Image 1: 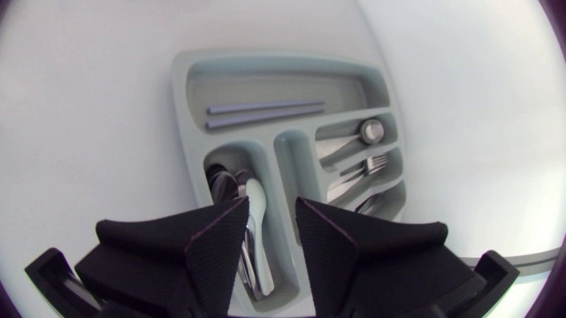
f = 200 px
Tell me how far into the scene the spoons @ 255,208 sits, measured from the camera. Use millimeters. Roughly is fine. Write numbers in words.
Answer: One hundred eighty-nine millimetres
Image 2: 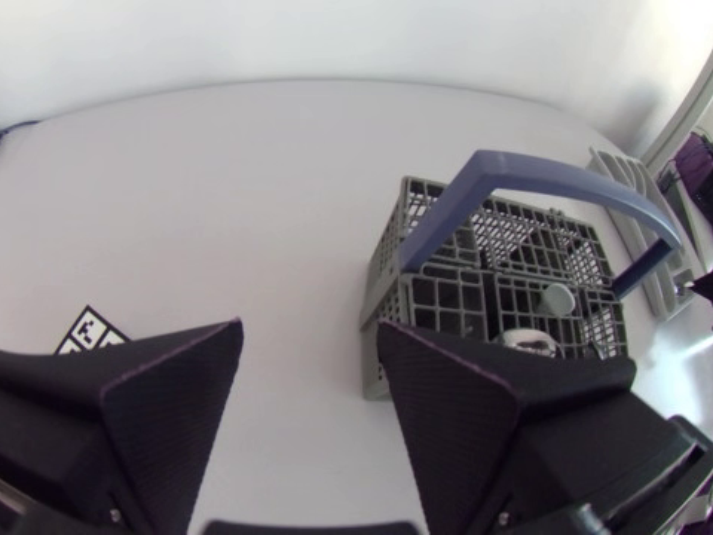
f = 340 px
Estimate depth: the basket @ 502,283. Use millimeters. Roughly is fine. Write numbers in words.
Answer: Two hundred twenty-one millimetres
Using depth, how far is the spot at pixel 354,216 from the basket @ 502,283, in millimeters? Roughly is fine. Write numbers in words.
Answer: One hundred ninety-four millimetres
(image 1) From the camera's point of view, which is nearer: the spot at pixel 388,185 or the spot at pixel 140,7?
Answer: The spot at pixel 140,7
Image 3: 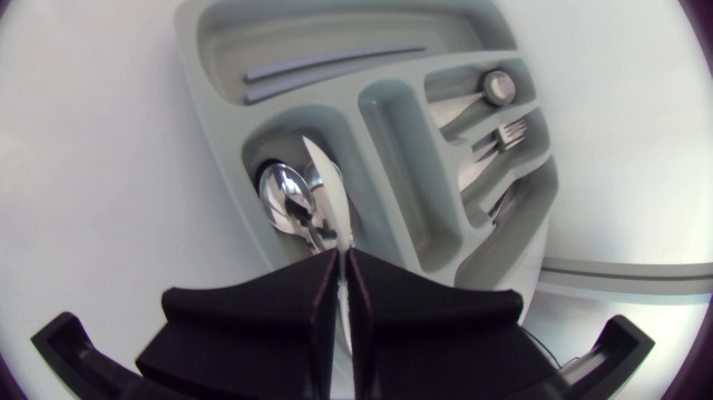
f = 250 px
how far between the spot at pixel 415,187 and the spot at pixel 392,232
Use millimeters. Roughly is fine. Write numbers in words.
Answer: Forty-eight millimetres
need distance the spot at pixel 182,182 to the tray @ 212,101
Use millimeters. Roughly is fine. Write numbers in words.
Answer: Fifty-two millimetres
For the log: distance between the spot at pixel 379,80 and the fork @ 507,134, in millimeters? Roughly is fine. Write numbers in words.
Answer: Two hundred fourteen millimetres
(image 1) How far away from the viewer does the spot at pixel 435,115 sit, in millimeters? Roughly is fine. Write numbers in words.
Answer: Four hundred thirty-two millimetres
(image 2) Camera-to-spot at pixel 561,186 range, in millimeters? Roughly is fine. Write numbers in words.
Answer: One hundred thirty-nine millimetres
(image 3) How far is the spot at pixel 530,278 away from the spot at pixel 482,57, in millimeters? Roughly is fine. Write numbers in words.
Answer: Three hundred sixty millimetres
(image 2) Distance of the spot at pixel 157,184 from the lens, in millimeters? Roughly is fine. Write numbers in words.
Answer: Three hundred thirty-one millimetres
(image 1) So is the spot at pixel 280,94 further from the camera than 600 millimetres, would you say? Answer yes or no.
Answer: No
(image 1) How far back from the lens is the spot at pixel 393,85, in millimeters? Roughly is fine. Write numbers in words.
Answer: Five hundred eight millimetres
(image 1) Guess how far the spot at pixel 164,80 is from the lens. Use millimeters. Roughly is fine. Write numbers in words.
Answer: One hundred seventy millimetres
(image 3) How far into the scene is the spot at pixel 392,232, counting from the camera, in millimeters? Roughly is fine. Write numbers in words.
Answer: One hundred forty-one millimetres
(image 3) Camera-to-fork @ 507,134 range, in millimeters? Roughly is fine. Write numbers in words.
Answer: Two hundred fifty-seven millimetres
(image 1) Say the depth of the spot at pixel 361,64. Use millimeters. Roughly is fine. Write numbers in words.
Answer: Two hundred eighty-two millimetres
